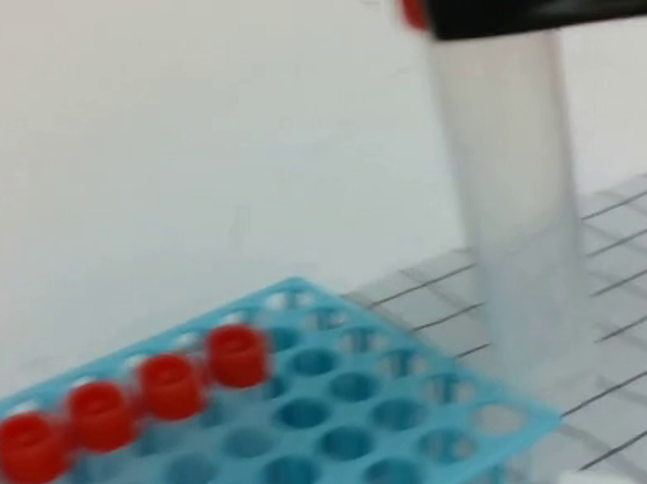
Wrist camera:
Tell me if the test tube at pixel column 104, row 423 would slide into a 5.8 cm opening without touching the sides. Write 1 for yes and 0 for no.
1
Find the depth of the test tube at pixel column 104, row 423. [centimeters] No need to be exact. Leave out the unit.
39
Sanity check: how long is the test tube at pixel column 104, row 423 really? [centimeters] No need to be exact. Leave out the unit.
4
